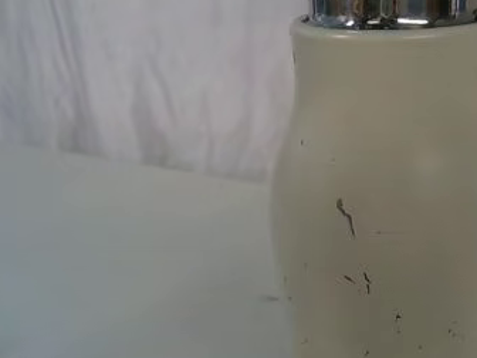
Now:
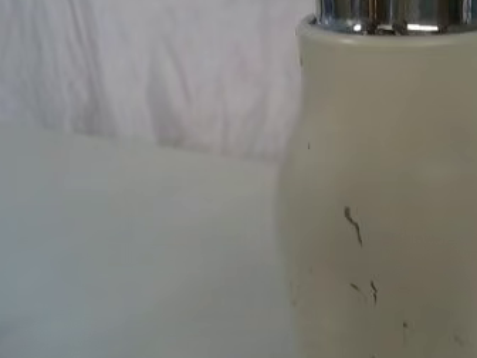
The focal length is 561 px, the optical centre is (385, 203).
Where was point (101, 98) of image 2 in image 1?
[87, 115]
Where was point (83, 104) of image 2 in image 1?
[69, 121]
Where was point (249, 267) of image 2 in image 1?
[231, 289]
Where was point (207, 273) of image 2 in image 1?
[190, 295]
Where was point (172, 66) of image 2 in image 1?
[158, 84]
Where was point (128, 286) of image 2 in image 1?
[111, 308]
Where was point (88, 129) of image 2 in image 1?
[74, 146]
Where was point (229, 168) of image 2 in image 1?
[214, 186]
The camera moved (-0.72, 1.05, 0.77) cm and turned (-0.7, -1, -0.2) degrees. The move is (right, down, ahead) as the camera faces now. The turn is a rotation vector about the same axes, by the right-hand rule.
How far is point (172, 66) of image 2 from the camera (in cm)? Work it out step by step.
Same point in image 1: (158, 84)
Lens distortion: small
With the camera's turn undone = (158, 84) rotated by (0.7, 1, 0.2) degrees = (169, 77)
Parallax in y = 77 - 66 = 11 px
Pixels from centre = 77 - 203 = -126 px
Depth = (focal length × move down - pixels from centre × move ahead) / parallax = (561 × 1.05 - (-126) × 0.77) / 11 = (589.05 - (-97.02)) / 11 = 686.07 / 11 = 62.4 cm
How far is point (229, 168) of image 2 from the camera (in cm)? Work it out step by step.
Same point in image 1: (214, 186)
Lens distortion: small
With the camera's turn undone = (214, 186) rotated by (0.7, 1, 0.2) degrees = (225, 179)
Parallax in y = 179 - 168 = 11 px
Pixels from centre = 179 - 203 = -24 px
Depth = (focal length × move down - pixels from centre × move ahead) / parallax = (561 × 1.05 - (-24) × 0.77) / 11 = (589.05 - (-18.48)) / 11 = 607.53 / 11 = 55.2 cm
